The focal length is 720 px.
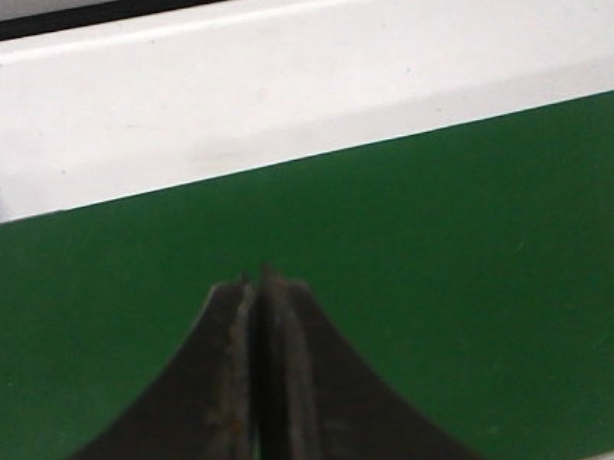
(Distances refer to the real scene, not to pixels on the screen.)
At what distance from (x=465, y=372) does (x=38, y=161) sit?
25.7 centimetres

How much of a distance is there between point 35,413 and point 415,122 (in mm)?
257

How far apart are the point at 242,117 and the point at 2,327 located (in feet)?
0.621

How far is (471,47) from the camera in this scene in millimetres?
446

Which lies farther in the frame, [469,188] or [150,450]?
[469,188]

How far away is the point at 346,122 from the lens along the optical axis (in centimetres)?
41.4

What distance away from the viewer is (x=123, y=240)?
29.9 cm

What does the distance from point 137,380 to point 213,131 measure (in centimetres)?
17.8

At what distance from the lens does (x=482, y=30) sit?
0.454 meters

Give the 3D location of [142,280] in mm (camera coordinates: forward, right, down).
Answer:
(291, -67, 21)

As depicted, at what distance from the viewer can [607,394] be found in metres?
0.277

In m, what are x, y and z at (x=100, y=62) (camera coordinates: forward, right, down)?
(0.435, -0.129, -0.105)

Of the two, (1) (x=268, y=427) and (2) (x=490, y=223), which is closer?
(1) (x=268, y=427)

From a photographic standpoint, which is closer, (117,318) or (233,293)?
(233,293)

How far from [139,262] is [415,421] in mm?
231

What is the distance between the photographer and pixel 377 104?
42.2cm

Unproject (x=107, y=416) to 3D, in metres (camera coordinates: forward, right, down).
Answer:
(0.264, -0.072, 0.067)

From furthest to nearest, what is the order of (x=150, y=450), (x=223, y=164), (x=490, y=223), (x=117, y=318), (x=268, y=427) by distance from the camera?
(x=223, y=164) > (x=490, y=223) > (x=117, y=318) > (x=268, y=427) > (x=150, y=450)

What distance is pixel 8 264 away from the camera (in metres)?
0.291

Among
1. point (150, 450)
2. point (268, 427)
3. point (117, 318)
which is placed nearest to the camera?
point (150, 450)

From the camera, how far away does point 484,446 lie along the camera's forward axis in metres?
0.266

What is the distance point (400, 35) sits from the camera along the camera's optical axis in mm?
450

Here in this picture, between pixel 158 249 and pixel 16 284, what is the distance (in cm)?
5.8
